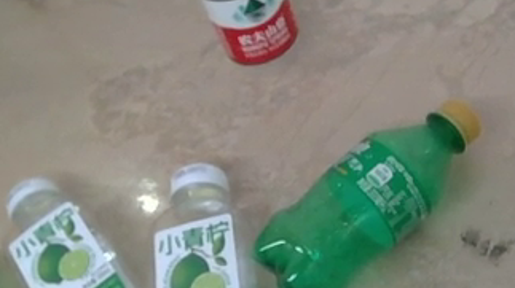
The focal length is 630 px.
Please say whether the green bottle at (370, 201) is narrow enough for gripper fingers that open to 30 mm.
No

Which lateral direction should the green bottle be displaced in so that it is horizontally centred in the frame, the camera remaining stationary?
Left

